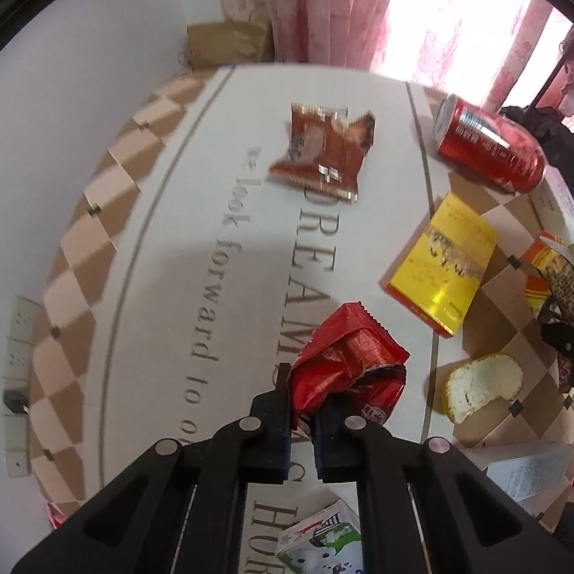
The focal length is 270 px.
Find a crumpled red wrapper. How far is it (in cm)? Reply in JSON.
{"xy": [346, 358], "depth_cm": 9.5}
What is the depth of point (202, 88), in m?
0.247
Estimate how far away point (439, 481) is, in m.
0.048
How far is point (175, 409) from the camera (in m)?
0.155
